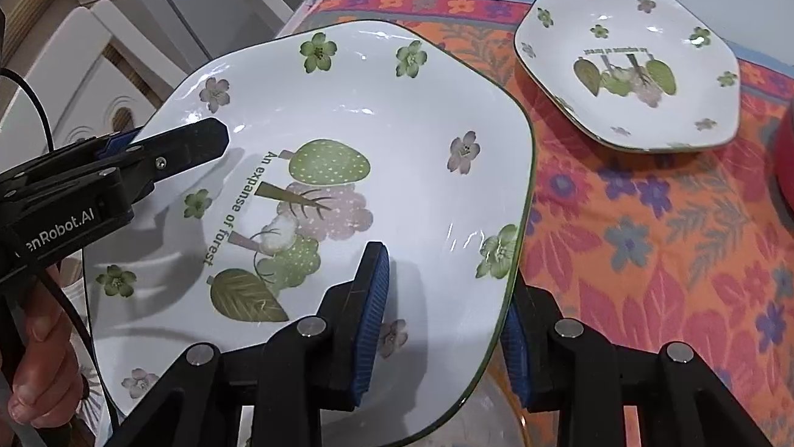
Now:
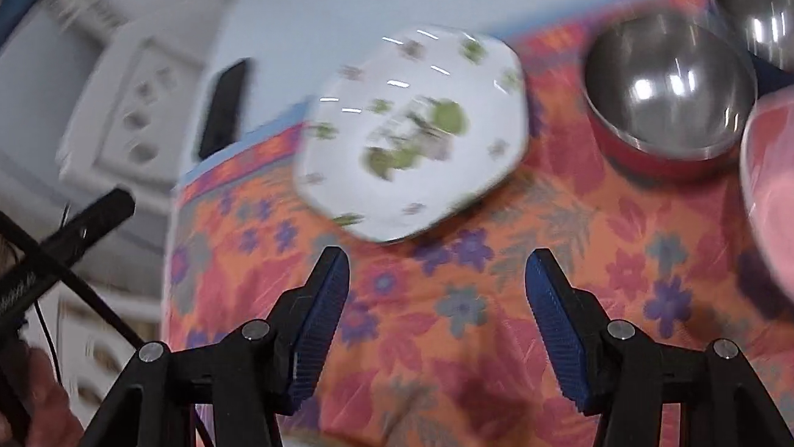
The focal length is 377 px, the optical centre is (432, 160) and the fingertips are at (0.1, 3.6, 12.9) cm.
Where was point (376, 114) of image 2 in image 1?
[593, 34]
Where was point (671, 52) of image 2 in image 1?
out of view
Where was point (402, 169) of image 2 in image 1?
[609, 91]
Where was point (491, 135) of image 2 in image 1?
[698, 110]
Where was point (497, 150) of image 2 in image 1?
[704, 124]
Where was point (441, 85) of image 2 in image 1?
[660, 46]
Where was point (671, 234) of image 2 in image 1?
[789, 271]
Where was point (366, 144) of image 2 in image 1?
[582, 53]
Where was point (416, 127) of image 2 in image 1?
[630, 65]
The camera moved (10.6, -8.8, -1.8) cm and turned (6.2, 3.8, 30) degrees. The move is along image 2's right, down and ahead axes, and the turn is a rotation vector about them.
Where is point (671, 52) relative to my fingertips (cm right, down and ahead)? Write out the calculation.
In image 1: out of view, so can't triangulate
Depth by eye ≈ 21.5 cm
Right of the camera ≈ 16.6 cm
Down from the camera ≈ -7.5 cm
Offset = (right, down, depth) - fingertips = (16.6, -7.5, 21.5) - (0.1, 3.6, 12.9) = (16.5, -11.1, 8.6) cm
Between the fingers? no
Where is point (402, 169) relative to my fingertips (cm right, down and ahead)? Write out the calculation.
In image 1: (609, 91)
Lens distortion: too large to triangulate
Depth by eye ≈ 29.4 cm
Right of the camera = (x - centre x) · depth / focal length = (402 - 432) · 29.4 / 377 = -2.3 cm
Down from the camera = (y - centre y) · depth / focal length = (169 - 160) · 29.4 / 377 = 0.7 cm
Offset = (right, down, depth) - fingertips = (-2.3, 0.7, 29.4) - (0.1, 3.6, 12.9) = (-2.4, -2.9, 16.5) cm
Between the fingers? no
